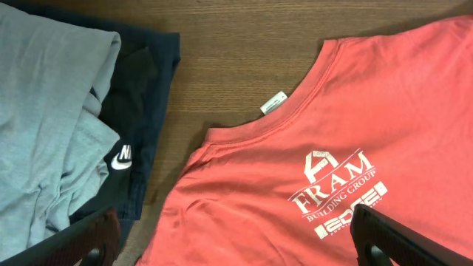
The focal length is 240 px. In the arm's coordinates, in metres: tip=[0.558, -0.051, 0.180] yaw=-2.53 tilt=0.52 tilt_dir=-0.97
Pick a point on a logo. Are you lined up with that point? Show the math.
Logo: pixel (119, 165)
Spot straight below the gripper: (234, 172)
Offset right in the picture ≈ -0.114 m
Offset up in the picture ≈ 0.009 m
Picture right, in the arm's axes = (cos(yaw), sin(yaw)) = (cos(-2.53), sin(-2.53)) = (-0.819, -0.574)
Picture up, in the arm's axes = (-sin(yaw), cos(yaw)) = (0.574, -0.819)
Move = offset right × picture right + offset up × picture up = -0.114 × (-0.819, -0.574) + 0.009 × (0.574, -0.819) = (0.099, 0.058) m
New position = tip + move = (0.558, -0.051) + (0.099, 0.058) = (0.657, 0.007) m
Distance to move = √(0.099² + 0.058²) = 0.115 m
Lined up (within 0.02 m)? 0.115 ≥ 0.02, so no
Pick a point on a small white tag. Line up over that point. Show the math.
Small white tag: pixel (279, 98)
Spot straight below the gripper: (234, 172)
Offset right in the picture ≈ 0.053 m
Offset up in the picture ≈ 0.086 m
Picture right, in the arm's axes = (cos(yaw), sin(yaw)) = (cos(-2.53), sin(-2.53)) = (-0.819, -0.574)
Picture up, in the arm's axes = (-sin(yaw), cos(yaw)) = (0.574, -0.819)
Move = offset right × picture right + offset up × picture up = 0.053 × (-0.819, -0.574) + 0.086 × (0.574, -0.819) = (0.006, -0.101) m
New position = tip + move = (0.558, -0.051) + (0.006, -0.101) = (0.564, -0.152) m
Distance to move = √(0.006² + (-0.101)²) = 0.101 m
Lined up already (within 0.02 m)? 0.101 ≥ 0.02, so no
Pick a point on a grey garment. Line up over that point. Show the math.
Grey garment: pixel (58, 55)
Spot straight below the gripper: (234, 172)
Offset right in the picture ≈ -0.146 m
Offset up in the picture ≈ 0.101 m
Picture right, in the arm's axes = (cos(yaw), sin(yaw)) = (cos(-2.53), sin(-2.53)) = (-0.819, -0.574)
Picture up, in the arm's axes = (-sin(yaw), cos(yaw)) = (0.574, -0.819)
Move = offset right × picture right + offset up × picture up = -0.146 × (-0.819, -0.574) + 0.101 × (0.574, -0.819) = (0.178, 0.001) m
New position = tip + move = (0.558, -0.051) + (0.178, 0.001) = (0.736, -0.050) m
Distance to move = √(0.178² + 0.001²) = 0.178 m
Lined up already (within 0.02 m)? 0.178 ≥ 0.02, so no
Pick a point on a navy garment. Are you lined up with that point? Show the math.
Navy garment: pixel (122, 191)
Spot straight below the gripper: (234, 172)
Offset right in the picture ≈ -0.112 m
Offset up in the picture ≈ -0.018 m
Picture right, in the arm's axes = (cos(yaw), sin(yaw)) = (cos(-2.53), sin(-2.53)) = (-0.819, -0.574)
Picture up, in the arm's axes = (-sin(yaw), cos(yaw)) = (0.574, -0.819)
Move = offset right × picture right + offset up × picture up = -0.112 × (-0.819, -0.574) + (-0.018) × (0.574, -0.819) = (0.081, 0.079) m
New position = tip + move = (0.558, -0.051) + (0.081, 0.079) = (0.639, 0.028) m
Distance to move = √(0.081² + 0.079²) = 0.113 m
Lined up (within 0.02 m)? 0.113 ≥ 0.02, so no
